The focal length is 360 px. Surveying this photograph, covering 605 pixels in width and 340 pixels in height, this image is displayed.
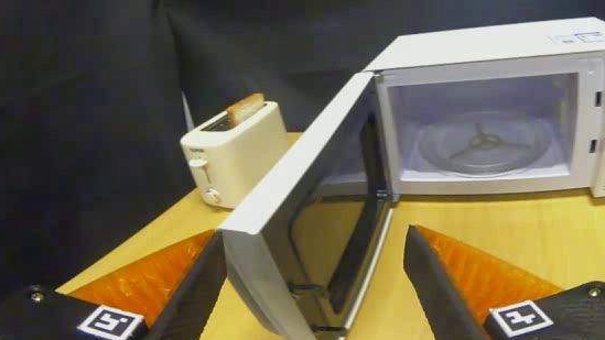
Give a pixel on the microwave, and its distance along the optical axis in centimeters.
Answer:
[520, 107], 58.9 centimeters

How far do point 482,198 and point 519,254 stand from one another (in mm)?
144

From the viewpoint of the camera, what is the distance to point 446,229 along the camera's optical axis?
0.473 meters

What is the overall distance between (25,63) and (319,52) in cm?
73.3

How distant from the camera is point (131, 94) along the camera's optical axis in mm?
885

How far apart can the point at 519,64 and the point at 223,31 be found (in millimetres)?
794

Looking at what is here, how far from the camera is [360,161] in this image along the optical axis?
398 mm

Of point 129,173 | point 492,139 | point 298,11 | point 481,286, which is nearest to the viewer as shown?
point 481,286

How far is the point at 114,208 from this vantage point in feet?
2.908

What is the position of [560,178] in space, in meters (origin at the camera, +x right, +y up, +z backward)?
(0.364, -0.037, -0.425)

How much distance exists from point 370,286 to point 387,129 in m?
0.242

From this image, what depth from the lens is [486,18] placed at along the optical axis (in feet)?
2.082

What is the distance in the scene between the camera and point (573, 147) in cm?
39.5

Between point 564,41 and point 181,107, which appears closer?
point 564,41

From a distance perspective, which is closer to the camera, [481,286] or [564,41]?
[481,286]

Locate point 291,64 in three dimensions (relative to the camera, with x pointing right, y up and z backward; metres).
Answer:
(-0.030, 0.309, -0.887)

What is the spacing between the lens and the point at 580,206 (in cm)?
40.6

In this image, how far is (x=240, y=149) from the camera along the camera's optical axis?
605 millimetres
